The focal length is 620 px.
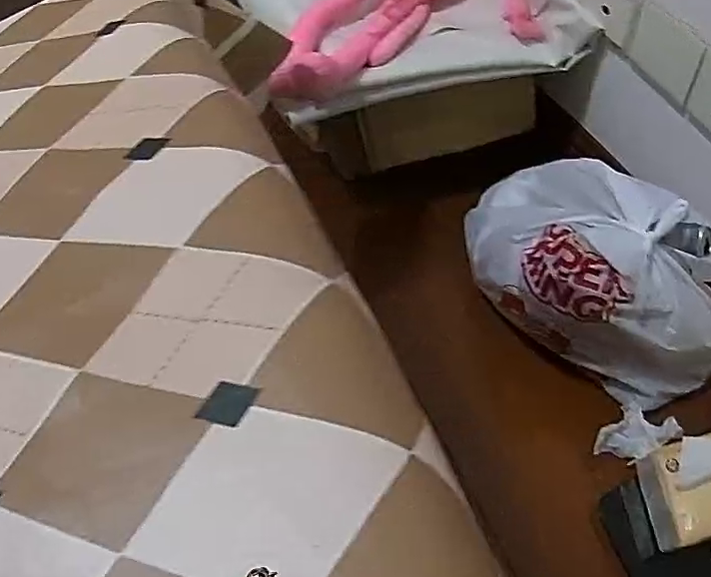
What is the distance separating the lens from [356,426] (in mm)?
159

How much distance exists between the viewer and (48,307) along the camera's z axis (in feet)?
0.630

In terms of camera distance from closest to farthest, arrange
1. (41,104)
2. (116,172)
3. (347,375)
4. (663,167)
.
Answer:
(347,375) → (116,172) → (41,104) → (663,167)

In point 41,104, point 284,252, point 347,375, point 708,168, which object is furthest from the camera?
point 708,168

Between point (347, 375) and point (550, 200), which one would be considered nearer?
point (347, 375)

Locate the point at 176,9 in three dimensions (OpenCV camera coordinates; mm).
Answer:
(-93, -166, 320)

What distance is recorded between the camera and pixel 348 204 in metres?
0.799

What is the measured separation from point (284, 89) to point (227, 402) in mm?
495

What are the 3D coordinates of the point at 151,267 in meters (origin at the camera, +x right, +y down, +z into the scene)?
(-0.066, -0.009, 0.197)

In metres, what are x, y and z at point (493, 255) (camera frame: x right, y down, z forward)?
(0.144, -0.039, 0.635)

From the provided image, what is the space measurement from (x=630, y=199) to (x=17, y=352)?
1.840 ft

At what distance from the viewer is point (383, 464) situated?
0.153 meters

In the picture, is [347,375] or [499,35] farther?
[499,35]

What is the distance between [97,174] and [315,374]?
0.129m

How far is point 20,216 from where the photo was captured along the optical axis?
0.726 ft

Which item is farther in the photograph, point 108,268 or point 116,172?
point 116,172

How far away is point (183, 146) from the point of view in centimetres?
23.1

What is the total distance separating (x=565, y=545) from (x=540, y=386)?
0.171 metres

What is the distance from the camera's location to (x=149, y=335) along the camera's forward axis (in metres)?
0.181

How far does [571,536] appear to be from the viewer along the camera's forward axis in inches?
21.57

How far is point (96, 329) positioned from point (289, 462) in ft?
0.260

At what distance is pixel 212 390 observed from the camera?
0.169 metres

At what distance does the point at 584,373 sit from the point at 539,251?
0.163 metres
